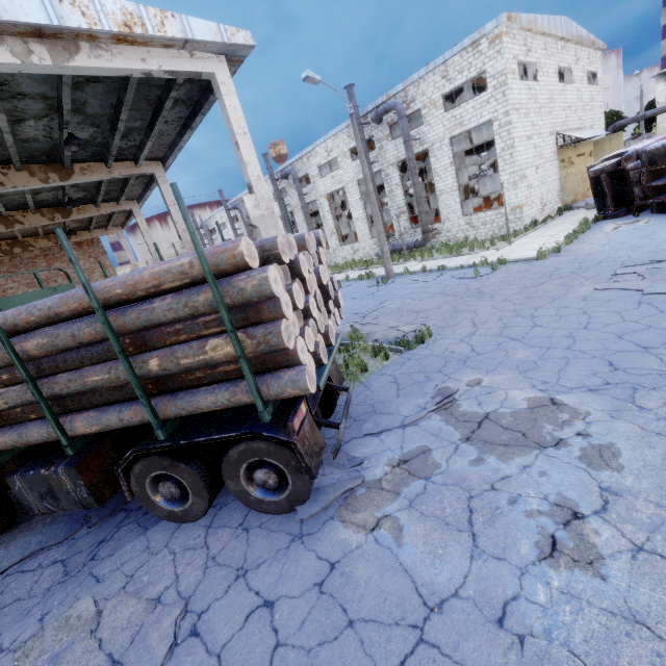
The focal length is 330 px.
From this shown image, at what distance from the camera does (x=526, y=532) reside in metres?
3.47

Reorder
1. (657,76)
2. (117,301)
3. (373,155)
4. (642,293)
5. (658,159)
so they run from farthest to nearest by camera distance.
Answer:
(657,76) → (373,155) → (658,159) → (642,293) → (117,301)

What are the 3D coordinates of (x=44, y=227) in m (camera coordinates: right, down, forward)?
(-16.80, -6.15, 19.38)

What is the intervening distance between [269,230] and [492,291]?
773cm

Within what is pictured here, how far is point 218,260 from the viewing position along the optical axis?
3279 millimetres

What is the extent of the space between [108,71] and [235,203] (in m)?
39.8

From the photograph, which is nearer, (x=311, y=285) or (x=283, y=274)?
(x=283, y=274)

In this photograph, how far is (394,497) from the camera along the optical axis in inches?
172

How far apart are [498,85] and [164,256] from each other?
58096 mm

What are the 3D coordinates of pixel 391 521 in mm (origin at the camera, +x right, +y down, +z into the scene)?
(714, 2293, 4043)

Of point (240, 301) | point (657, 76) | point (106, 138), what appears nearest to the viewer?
point (240, 301)

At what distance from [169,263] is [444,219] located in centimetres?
2442

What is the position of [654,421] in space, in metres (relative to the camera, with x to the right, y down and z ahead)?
(4.17, 1.15, 4.32)

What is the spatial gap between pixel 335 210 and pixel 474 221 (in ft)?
123

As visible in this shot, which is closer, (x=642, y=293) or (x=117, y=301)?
(x=117, y=301)

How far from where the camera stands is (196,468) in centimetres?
469

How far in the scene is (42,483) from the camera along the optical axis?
16.1 feet

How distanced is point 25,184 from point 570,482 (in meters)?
16.1

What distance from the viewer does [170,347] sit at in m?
3.89

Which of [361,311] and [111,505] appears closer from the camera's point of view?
[111,505]

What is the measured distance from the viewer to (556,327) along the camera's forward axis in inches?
299

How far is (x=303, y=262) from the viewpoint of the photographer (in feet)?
14.5

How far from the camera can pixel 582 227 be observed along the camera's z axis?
51.6 feet
